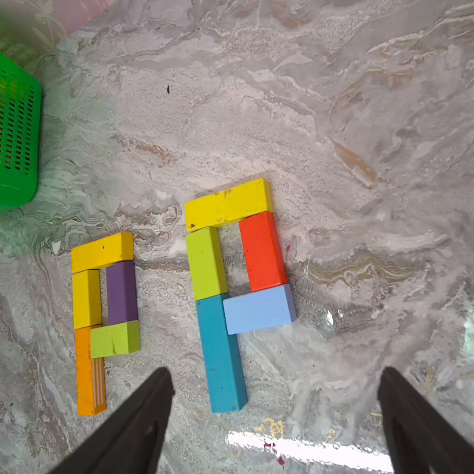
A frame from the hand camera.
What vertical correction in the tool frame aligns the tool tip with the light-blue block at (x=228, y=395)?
12.8 cm down
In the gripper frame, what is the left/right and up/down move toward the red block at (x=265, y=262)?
0.7 cm left; 3.3 cm down
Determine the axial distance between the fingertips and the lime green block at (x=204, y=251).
Approximately 15.4 cm
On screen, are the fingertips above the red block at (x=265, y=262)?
No
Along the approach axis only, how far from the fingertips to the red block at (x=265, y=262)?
Approximately 12.7 cm
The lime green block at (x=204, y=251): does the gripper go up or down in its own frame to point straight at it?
Down
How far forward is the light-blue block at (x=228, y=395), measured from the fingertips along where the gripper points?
Approximately 8.1 cm
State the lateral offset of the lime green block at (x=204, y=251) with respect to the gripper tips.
6.5 cm left
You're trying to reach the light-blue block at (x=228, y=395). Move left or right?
Left
